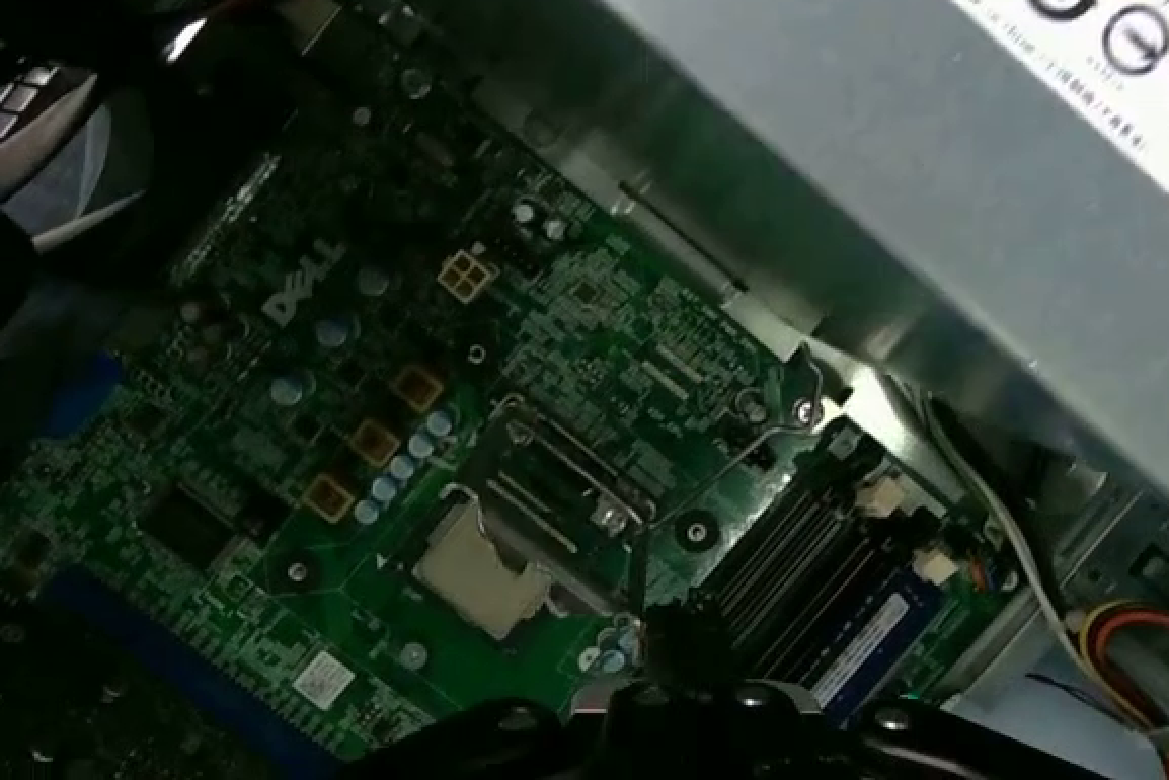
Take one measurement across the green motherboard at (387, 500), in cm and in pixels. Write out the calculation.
Actual size ≈ 15.8 cm
Edges: (246, 690), (603, 213)
Size in pixels = √((603 - 246)² + (690 - 213)²) = 596 px
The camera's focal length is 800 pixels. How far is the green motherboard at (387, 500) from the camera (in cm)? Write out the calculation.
Distance = focal length × actual size / size in pixels = 800 × 15.8 / 596 = 21.2 cm
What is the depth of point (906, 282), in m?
0.073
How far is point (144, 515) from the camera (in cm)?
20.7
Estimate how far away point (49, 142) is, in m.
0.118
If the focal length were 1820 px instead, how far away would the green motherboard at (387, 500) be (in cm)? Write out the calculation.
Distance = focal length × actual size / size in pixels = 1820 × 15.8 / 596 = 48.2 cm
